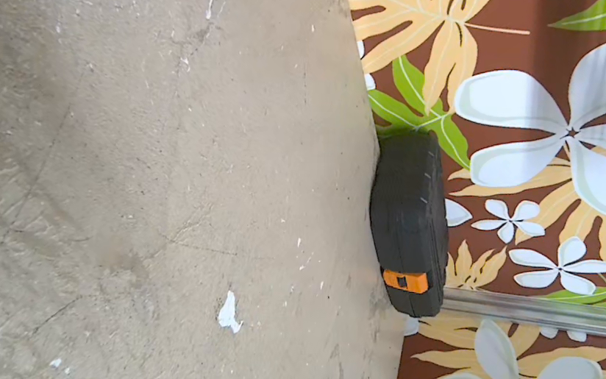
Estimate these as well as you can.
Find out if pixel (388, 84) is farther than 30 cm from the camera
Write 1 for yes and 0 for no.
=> 1
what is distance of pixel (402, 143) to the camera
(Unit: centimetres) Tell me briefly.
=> Estimated at 62.5 cm.
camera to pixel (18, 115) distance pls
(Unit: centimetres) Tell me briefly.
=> 15.1 cm.
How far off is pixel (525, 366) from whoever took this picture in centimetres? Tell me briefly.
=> About 80.8 cm.
